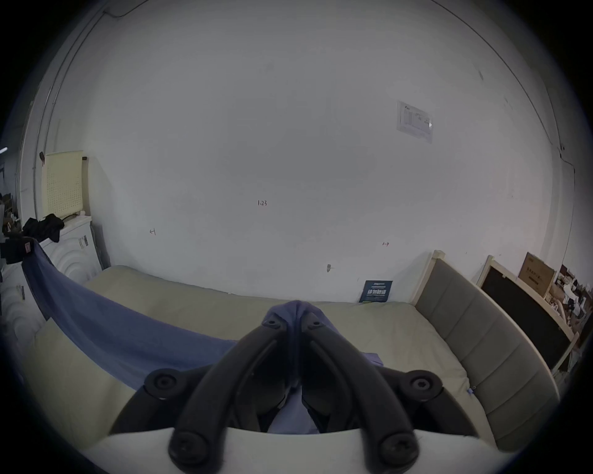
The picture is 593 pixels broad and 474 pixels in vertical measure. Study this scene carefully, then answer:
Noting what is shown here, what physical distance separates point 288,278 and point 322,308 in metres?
0.223

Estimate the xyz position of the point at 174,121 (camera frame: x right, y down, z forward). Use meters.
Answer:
(-0.580, -0.550, 0.577)

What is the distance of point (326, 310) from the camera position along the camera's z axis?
2.602ft

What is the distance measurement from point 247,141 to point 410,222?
84.9 centimetres

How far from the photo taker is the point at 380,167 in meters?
0.677

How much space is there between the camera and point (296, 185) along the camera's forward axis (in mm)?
707

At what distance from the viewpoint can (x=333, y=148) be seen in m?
0.653

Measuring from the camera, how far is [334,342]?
0.071 m

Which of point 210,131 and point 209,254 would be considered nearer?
point 210,131

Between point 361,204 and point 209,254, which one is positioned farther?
point 209,254

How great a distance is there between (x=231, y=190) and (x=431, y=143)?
992mm

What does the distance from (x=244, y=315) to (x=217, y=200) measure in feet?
1.703

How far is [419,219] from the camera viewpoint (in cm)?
75.7

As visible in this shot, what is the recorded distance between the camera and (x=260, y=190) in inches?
27.94

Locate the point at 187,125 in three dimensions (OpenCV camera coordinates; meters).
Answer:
(-0.497, -0.513, 0.592)

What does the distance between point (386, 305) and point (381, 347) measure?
0.326m

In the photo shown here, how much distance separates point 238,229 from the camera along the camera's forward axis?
0.766 meters

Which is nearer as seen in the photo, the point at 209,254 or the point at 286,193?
the point at 286,193

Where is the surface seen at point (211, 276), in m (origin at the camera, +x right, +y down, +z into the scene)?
(-0.453, 0.207, 0.846)

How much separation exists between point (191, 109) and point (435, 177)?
122.9 centimetres

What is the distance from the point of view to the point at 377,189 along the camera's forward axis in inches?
28.06
